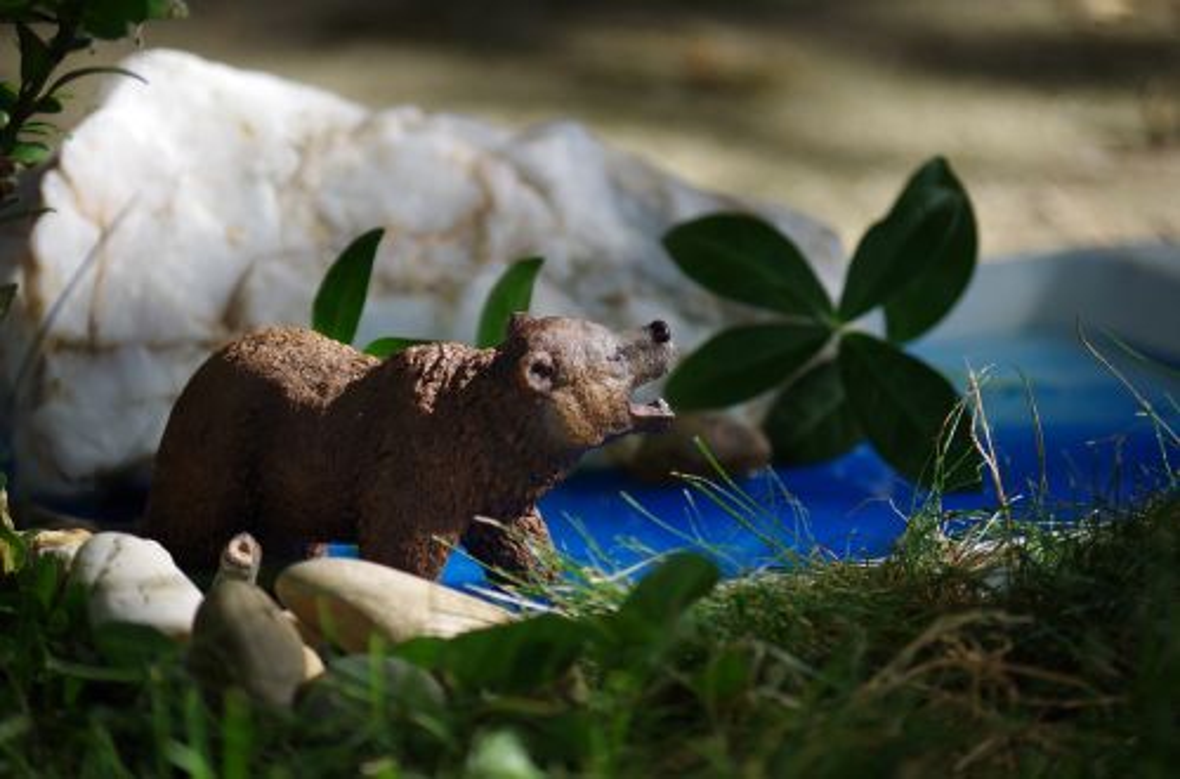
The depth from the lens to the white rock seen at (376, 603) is 54.8 cm.
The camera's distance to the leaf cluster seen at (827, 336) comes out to 76.9 cm.
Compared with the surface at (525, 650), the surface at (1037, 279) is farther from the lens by 40.6 cm.
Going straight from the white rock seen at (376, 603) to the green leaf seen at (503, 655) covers 3.3 cm.
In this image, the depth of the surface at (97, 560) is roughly 57.5 cm.
